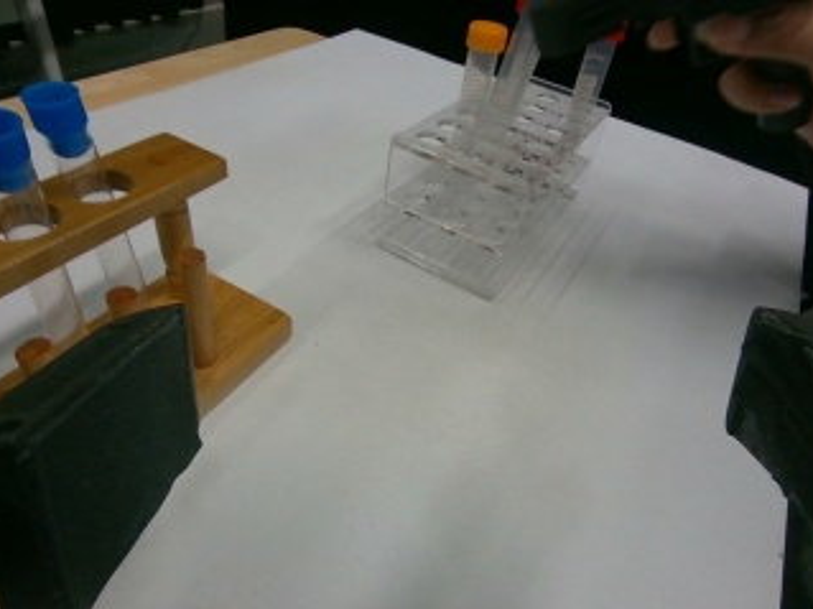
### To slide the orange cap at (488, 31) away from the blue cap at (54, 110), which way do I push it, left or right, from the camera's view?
right

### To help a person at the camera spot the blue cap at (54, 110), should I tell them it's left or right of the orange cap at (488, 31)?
left

